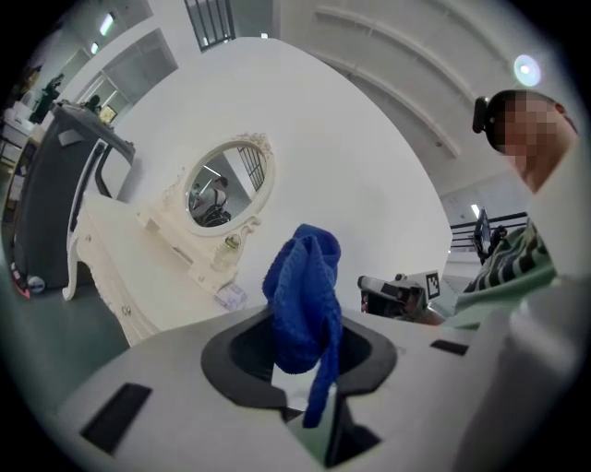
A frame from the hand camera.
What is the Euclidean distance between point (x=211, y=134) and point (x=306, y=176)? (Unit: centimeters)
72.8 centimeters

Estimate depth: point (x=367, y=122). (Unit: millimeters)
905 millimeters

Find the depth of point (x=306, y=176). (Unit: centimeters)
78.5 centimeters

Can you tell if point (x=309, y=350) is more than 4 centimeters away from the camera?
yes

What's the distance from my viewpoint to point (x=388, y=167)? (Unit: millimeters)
867 millimeters

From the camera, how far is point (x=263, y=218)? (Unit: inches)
29.1 inches

